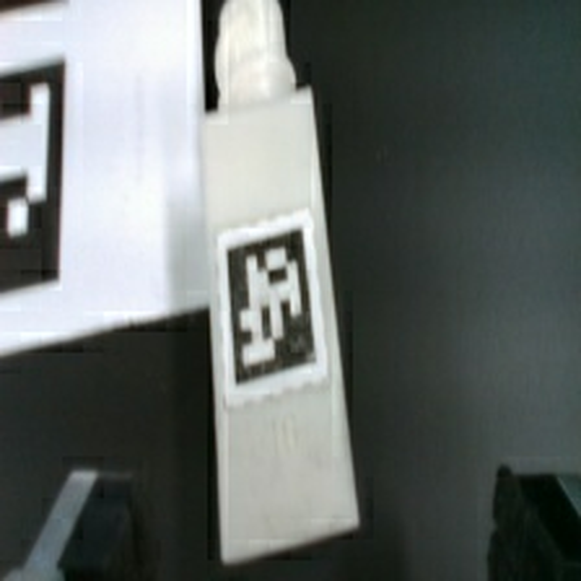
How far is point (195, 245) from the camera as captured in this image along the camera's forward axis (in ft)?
0.446

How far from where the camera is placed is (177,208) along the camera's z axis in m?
0.139

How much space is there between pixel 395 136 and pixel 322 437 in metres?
0.075

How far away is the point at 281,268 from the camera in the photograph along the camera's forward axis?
101mm

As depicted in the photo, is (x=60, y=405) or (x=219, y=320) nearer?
(x=219, y=320)

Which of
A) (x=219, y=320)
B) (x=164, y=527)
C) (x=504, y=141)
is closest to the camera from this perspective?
(x=219, y=320)

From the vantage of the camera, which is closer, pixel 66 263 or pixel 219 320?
pixel 219 320

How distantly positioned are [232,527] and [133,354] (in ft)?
0.186

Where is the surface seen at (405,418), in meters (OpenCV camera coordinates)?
(0.034, 0.023, 0.124)

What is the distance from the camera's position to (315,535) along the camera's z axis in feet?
0.297

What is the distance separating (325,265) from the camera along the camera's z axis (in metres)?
0.101

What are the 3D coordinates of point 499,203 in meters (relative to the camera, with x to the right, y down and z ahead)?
(0.068, -0.015, 0.137)

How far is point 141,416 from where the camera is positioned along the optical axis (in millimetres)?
126

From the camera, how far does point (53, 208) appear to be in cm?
14.0

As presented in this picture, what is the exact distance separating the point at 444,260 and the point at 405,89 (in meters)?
0.038

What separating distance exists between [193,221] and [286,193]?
0.046m

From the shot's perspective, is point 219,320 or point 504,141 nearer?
point 219,320

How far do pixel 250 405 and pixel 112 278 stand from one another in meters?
0.065

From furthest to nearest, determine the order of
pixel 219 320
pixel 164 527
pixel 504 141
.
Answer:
pixel 504 141
pixel 164 527
pixel 219 320

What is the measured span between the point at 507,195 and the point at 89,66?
0.488 ft

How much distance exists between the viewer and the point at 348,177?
0.140 metres

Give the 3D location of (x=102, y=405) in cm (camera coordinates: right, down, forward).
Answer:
(-5.9, 2.1, 12.7)

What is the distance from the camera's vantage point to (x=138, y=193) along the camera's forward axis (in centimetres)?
14.0
